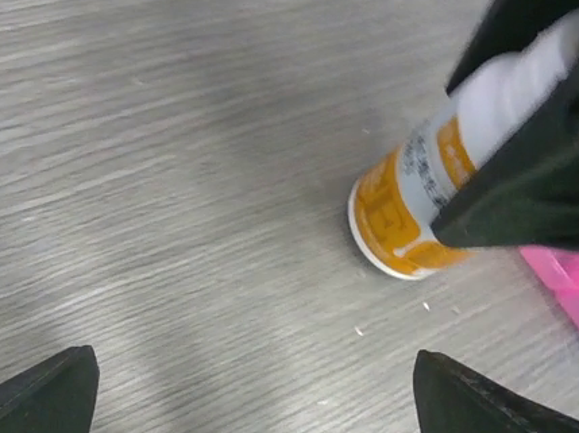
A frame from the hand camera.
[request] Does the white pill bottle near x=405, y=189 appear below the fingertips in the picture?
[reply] no
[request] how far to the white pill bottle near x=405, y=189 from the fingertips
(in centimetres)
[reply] about 8.5 cm
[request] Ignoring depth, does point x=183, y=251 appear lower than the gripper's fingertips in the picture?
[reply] no
